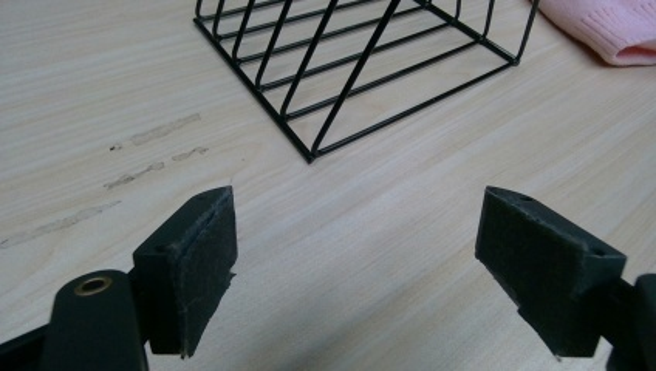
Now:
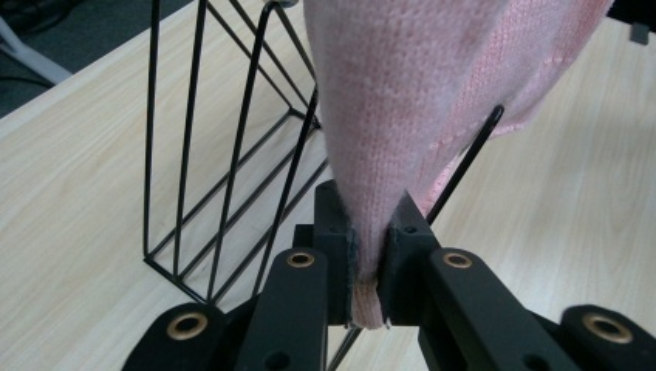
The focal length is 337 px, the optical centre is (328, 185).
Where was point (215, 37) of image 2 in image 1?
out of view
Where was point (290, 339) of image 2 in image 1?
on the gripper
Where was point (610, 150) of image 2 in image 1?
out of view
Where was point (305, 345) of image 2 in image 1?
on the gripper
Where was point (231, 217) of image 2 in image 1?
[288, 20]
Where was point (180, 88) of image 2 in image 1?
out of view
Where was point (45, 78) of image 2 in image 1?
hidden
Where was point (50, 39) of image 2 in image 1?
out of view
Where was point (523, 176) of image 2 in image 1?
[639, 91]
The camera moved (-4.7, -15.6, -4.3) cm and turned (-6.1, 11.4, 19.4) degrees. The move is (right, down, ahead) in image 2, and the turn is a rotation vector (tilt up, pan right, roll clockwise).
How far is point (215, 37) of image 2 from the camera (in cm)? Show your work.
Same point in image 1: out of view, so can't triangulate
Estimated depth ≈ 40.5 cm
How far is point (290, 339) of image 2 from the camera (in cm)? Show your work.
Same point in image 1: it moves with the camera, so can't triangulate
Estimated depth ≈ 5.2 cm
